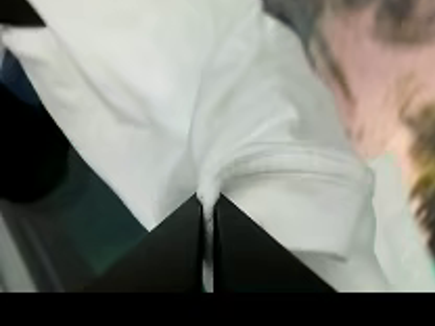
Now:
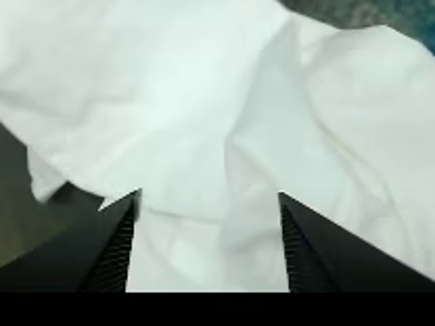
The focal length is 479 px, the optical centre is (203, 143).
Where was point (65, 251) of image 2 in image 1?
on the gripper
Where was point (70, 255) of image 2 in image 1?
on the gripper
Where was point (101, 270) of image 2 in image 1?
on the gripper
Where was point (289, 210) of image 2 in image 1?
on the gripper
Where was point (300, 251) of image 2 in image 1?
on the gripper
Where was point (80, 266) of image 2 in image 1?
on the gripper
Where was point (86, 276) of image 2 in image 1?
on the gripper
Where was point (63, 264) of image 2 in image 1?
on the gripper
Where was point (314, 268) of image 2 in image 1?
on the gripper
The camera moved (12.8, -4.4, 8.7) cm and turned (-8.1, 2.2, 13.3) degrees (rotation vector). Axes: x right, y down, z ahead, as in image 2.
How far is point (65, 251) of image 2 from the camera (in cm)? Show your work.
In image 1: it moves with the camera, so can't triangulate
Depth: about 14.4 cm
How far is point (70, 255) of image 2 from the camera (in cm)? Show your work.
In image 1: it moves with the camera, so can't triangulate
Depth: about 14.2 cm
